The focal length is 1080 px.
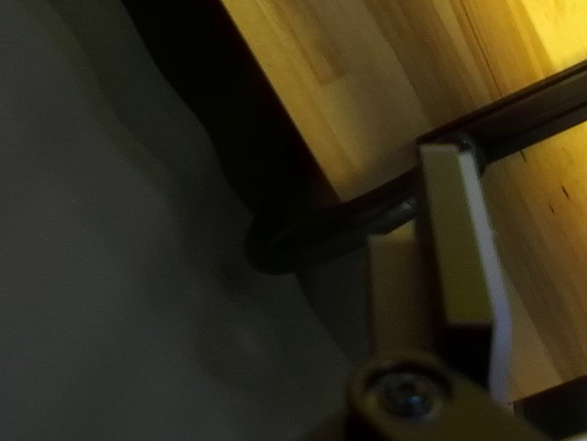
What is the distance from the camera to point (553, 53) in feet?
1.566

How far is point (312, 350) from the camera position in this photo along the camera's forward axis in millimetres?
639

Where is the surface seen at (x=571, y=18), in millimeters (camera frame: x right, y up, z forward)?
(123, 89, 470)

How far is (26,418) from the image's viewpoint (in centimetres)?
42.0

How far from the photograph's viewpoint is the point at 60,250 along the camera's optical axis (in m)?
0.480

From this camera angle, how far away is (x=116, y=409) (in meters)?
0.470

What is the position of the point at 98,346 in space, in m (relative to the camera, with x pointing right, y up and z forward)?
(-0.086, -0.056, 0.479)

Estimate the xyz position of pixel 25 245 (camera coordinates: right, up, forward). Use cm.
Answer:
(-11.4, -1.0, 46.0)

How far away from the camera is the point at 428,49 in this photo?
48.3 centimetres

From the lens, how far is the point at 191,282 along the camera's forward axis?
571mm

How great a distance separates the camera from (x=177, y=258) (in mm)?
569

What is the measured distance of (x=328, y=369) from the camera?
64.0 cm
